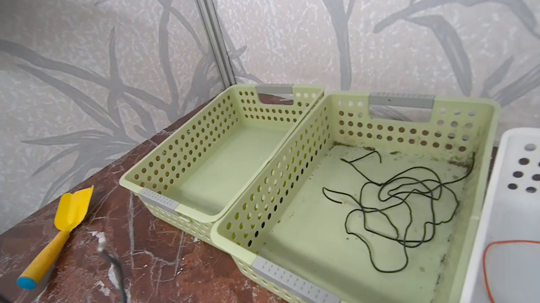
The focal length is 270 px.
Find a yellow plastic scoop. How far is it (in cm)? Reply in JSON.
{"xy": [75, 202], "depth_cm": 51.8}
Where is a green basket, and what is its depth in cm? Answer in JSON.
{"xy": [287, 242], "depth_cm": 34.4}
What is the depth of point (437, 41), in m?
0.387
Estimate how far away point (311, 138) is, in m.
0.400
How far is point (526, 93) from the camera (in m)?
0.346
